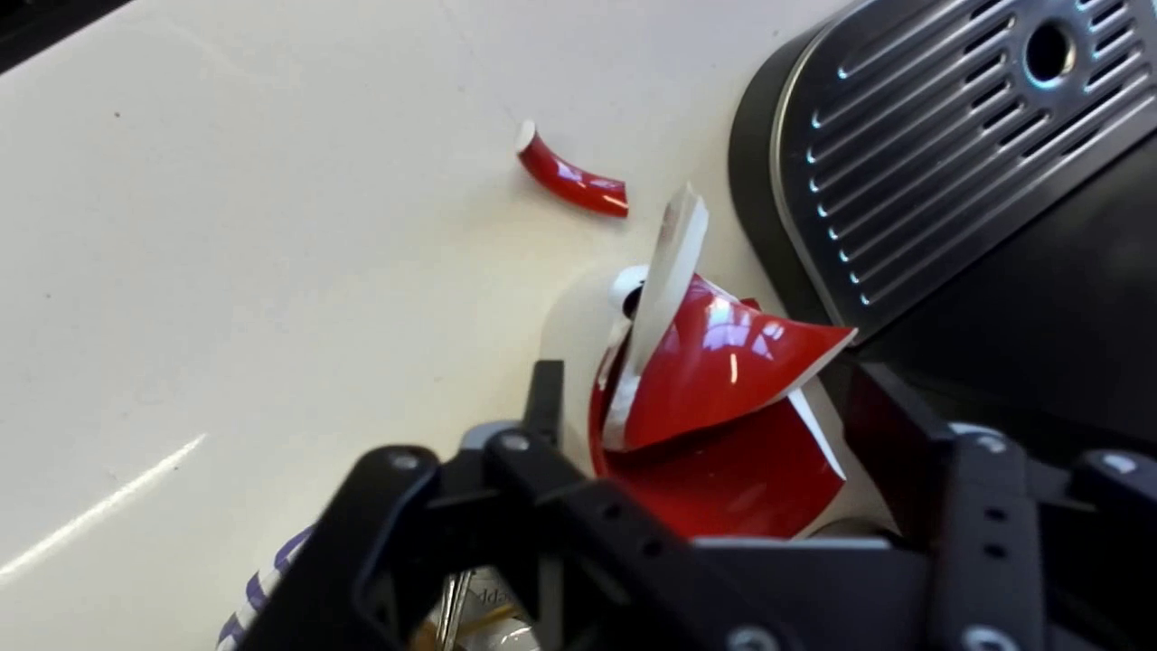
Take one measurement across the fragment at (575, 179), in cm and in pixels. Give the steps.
Actual span ≈ 5.5 cm
Edges: (516, 140), (627, 214)
Span in the image = √((627 − 516)² + (214 − 140)²) = 133 px
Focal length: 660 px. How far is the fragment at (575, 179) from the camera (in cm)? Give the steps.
Depth = focal length × actual span / span in the image = 660 × 5.5 / 133 = 27.3 cm
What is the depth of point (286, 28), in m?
0.240
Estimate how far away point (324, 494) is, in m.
0.271
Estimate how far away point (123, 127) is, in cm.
23.2
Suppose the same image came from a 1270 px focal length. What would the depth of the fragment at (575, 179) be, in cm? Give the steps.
Depth = focal length × actual span / span in the image = 1270 × 5.5 / 133 = 52.5 cm
